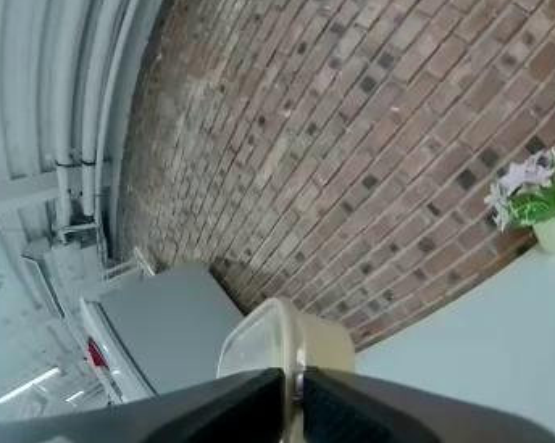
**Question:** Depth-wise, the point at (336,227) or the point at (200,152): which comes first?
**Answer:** The point at (336,227) is the nearer one.

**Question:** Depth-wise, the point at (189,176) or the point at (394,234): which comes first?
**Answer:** The point at (394,234) is the nearer one.

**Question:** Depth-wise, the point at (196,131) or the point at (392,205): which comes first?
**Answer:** The point at (392,205) is the nearer one.

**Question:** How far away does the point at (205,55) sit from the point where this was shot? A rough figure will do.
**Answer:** It's about 91 cm away.

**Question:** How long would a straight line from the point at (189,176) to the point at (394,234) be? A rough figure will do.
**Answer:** Somewhere around 93 cm.

